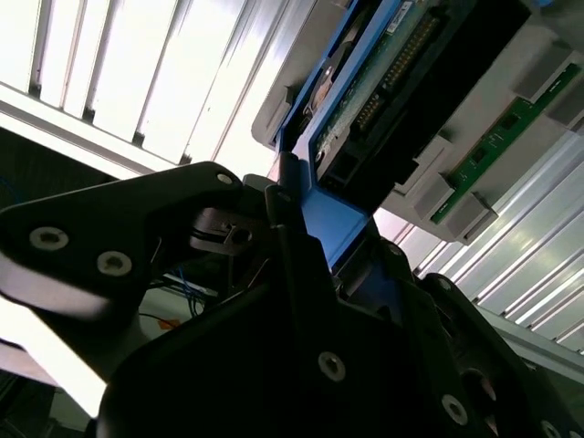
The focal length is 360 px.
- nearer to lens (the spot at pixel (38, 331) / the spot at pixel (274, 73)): spot at pixel (38, 331)
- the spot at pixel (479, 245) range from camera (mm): 333
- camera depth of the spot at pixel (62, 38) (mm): 249
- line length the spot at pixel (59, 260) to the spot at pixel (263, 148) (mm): 233
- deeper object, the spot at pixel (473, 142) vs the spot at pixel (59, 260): spot at pixel (473, 142)
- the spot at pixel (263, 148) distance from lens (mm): 289
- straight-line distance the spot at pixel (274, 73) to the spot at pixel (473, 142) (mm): 159
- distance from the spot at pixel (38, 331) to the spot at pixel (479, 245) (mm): 347
